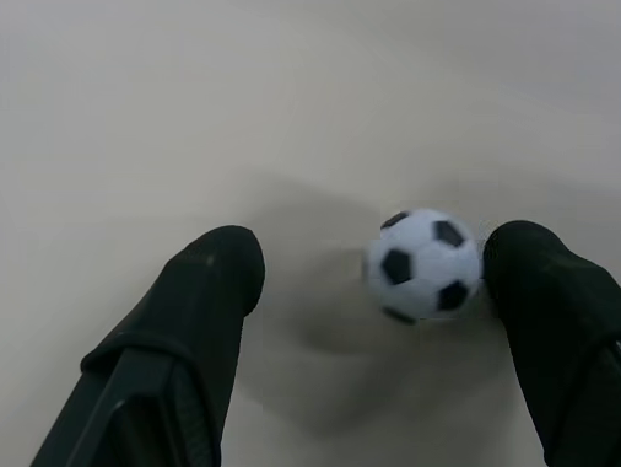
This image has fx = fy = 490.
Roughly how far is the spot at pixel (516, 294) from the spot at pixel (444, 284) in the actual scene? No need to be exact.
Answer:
Measured point to point, the spot at pixel (516, 294) and the spot at pixel (444, 284) are 17 millimetres apart.
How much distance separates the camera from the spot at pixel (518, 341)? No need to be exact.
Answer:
The z-distance from the camera to the spot at pixel (518, 341) is 87 millimetres.
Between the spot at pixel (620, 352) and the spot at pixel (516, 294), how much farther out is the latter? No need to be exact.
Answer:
The depth offset of the spot at pixel (516, 294) relative to the spot at pixel (620, 352) is 30 millimetres.
